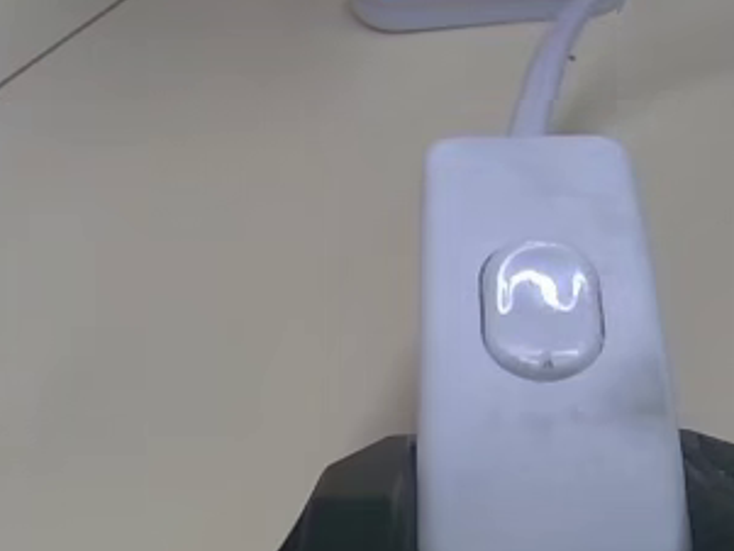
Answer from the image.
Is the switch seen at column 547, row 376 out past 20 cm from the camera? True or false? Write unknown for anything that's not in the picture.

false

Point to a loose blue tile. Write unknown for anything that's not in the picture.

unknown

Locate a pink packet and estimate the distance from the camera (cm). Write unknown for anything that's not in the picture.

unknown

